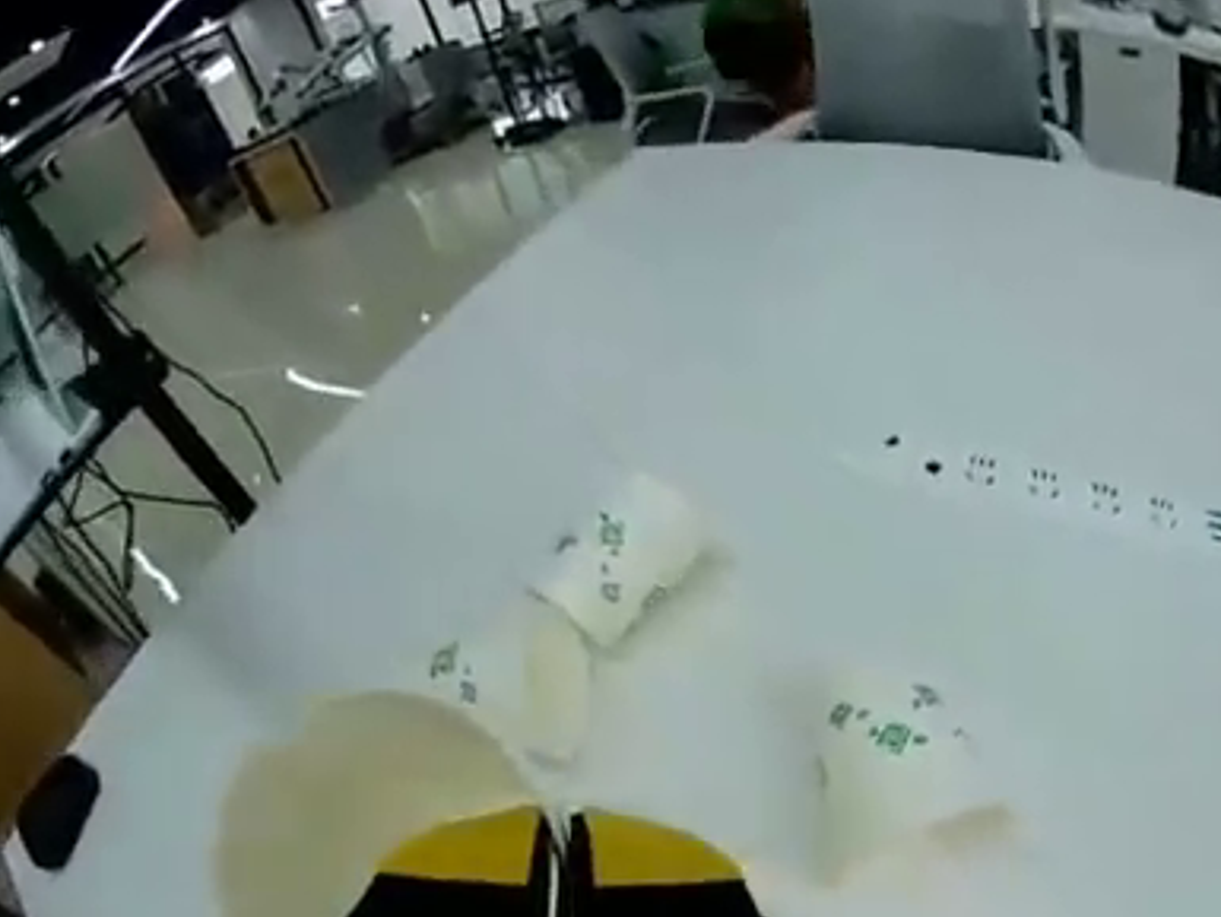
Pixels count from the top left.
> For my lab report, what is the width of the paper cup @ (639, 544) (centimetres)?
Maybe 5.5 centimetres.
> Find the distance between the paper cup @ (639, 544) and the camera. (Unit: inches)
Somewhere near 12.8 inches.
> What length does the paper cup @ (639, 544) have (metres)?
I make the paper cup @ (639, 544) about 0.083 metres.
